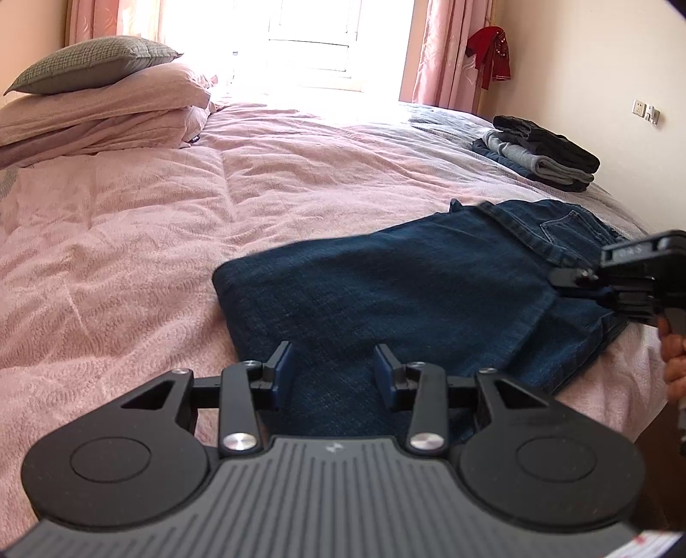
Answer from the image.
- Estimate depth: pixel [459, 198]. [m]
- 0.461 metres from the camera.
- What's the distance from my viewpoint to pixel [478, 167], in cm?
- 65.7 centimetres, roughly.
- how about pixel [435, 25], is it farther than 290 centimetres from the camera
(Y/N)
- N
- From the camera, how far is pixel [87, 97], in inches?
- Roughly 19.2 inches from the viewpoint.
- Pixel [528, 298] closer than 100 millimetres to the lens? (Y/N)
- N
